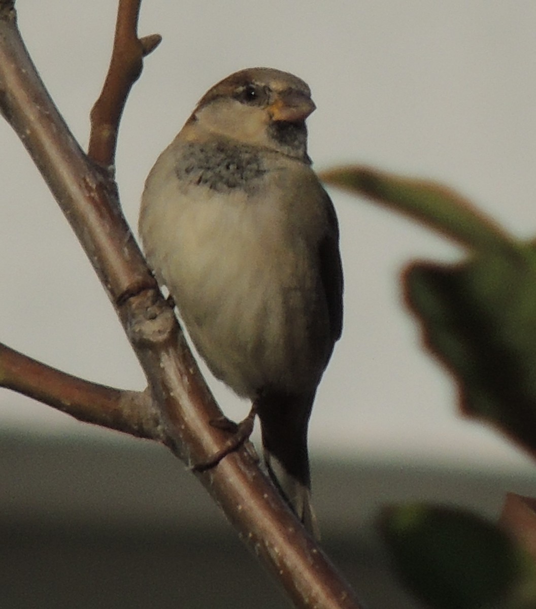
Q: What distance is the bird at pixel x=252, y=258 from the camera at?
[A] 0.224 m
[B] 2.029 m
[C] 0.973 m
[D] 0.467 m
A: [D] 0.467 m
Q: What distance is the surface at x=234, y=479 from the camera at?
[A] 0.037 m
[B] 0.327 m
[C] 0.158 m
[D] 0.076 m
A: [B] 0.327 m
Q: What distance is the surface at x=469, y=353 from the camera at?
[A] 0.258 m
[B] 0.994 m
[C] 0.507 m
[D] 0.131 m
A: [A] 0.258 m
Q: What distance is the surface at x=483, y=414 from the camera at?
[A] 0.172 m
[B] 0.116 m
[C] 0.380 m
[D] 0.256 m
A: [D] 0.256 m
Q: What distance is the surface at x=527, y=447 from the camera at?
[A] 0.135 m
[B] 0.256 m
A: [B] 0.256 m
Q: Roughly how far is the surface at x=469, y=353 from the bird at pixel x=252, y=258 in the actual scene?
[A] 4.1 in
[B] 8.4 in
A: [B] 8.4 in
